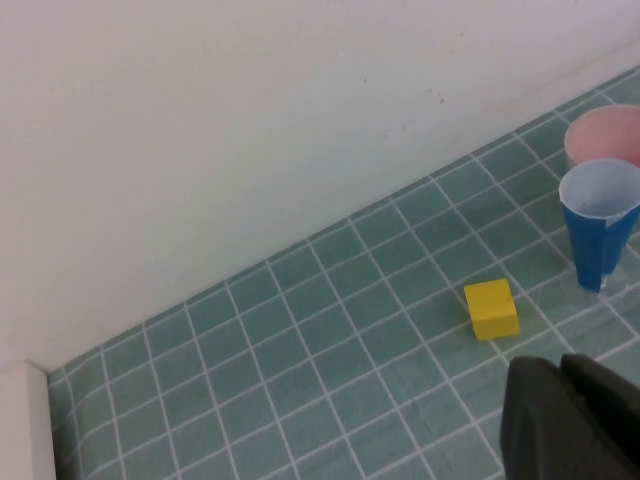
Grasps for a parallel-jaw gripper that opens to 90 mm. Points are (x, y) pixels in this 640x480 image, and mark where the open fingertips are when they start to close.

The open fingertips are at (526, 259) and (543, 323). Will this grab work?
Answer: No

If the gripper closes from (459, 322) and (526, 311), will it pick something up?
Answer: Yes

